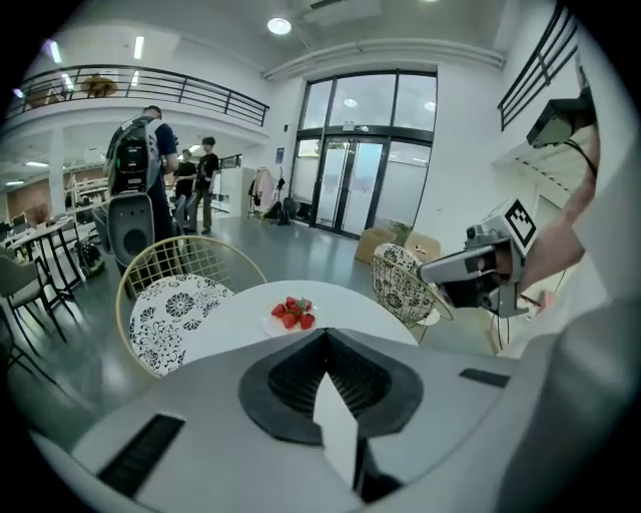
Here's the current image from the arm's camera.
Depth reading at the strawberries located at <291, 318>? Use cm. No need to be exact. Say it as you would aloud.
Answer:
thirty centimetres
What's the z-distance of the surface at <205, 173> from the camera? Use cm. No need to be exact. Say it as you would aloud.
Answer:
two hundred twelve centimetres
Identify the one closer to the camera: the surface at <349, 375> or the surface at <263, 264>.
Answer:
the surface at <349, 375>
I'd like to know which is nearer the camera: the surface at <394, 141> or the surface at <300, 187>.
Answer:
the surface at <394, 141>
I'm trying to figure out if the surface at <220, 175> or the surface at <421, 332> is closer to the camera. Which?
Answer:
the surface at <421, 332>
